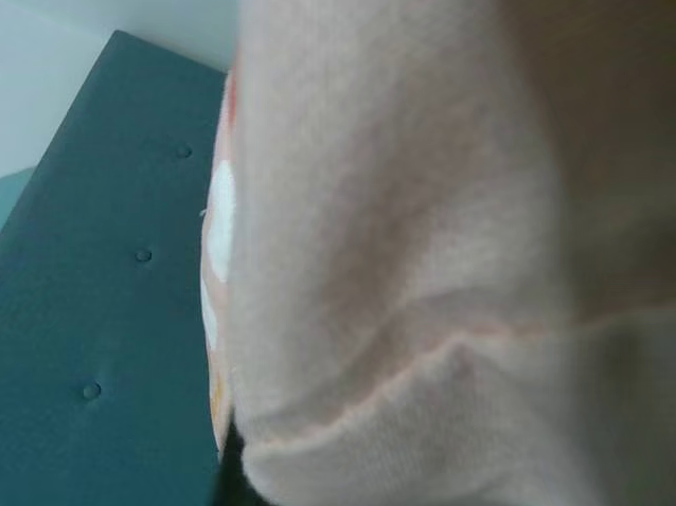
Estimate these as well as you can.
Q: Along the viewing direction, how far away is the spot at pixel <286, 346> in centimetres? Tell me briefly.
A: Approximately 6.2 cm.
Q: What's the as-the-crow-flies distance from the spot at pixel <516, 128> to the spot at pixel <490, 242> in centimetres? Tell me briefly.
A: My estimate is 1.5 cm.
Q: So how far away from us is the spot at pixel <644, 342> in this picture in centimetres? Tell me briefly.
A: About 5.4 cm from the camera.
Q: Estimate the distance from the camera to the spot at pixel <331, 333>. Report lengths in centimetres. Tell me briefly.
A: Maybe 6.2 cm.
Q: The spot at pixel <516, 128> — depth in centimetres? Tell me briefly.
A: Around 5.5 cm.
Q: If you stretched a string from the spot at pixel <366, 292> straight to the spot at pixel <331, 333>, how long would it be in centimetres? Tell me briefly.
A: Around 0.8 cm.
